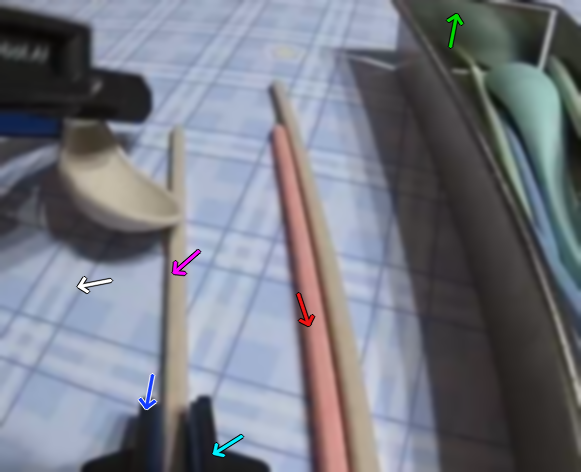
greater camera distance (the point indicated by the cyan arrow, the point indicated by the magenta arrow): point indicated by the magenta arrow
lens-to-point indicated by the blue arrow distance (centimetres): 11.2
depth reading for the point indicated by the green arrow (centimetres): 22.9
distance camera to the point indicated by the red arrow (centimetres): 14.5
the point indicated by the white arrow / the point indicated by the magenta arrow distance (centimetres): 3.0
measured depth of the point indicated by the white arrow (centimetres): 15.5
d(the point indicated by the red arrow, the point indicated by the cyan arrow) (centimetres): 5.6
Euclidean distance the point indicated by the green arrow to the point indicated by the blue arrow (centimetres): 21.6
